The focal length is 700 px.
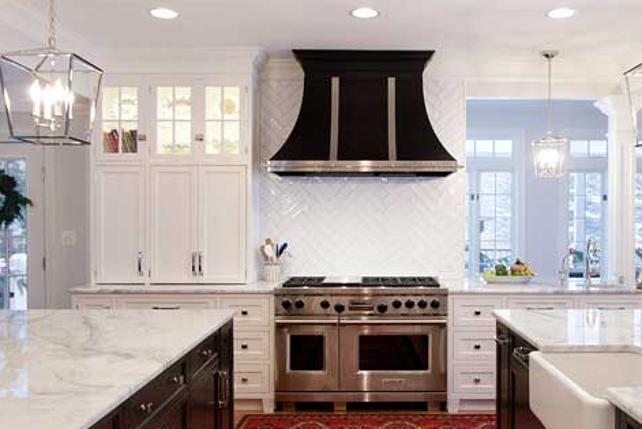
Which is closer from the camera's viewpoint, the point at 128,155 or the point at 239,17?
the point at 239,17

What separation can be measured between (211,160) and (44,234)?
2.30m

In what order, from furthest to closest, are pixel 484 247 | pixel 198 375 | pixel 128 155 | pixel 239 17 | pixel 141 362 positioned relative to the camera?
pixel 484 247, pixel 128 155, pixel 239 17, pixel 198 375, pixel 141 362

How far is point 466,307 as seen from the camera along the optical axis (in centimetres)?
496

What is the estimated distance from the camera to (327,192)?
5775mm

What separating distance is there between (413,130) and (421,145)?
0.14 m

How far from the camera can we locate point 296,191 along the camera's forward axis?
579 cm

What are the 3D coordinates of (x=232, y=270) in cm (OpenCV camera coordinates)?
(-65, 43, 525)

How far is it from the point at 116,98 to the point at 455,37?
101 inches

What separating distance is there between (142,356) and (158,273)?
3035 millimetres

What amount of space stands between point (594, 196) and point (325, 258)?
474 centimetres

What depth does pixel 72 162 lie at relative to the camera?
667 cm

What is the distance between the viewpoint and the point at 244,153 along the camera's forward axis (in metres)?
5.31

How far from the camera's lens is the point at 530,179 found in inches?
343

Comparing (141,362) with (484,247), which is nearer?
(141,362)

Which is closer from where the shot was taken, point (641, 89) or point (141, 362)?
point (141, 362)

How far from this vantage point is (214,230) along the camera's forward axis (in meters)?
5.29

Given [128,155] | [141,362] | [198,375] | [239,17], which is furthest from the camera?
[128,155]

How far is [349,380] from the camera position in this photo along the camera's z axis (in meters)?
4.93

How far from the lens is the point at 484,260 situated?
8739 mm

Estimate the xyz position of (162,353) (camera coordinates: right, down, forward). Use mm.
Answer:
(-539, 482, 2396)

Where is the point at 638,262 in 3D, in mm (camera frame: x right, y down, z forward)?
(2932, 443, 6226)

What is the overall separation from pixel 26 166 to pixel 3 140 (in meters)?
0.31
